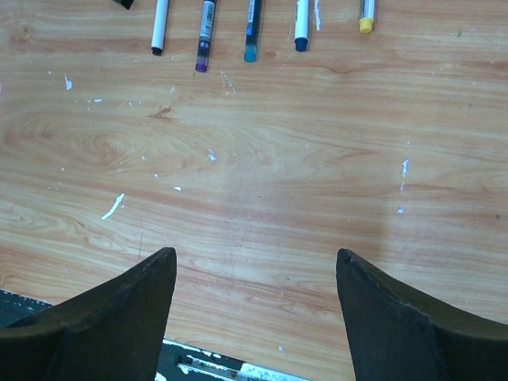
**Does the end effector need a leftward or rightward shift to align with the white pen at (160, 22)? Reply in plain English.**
Compared with the jaws, the white pen at (160, 22) is off to the left.

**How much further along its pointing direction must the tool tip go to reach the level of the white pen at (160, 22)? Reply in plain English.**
The gripper's remaining advance to be level with the white pen at (160, 22) is 10.0 in.

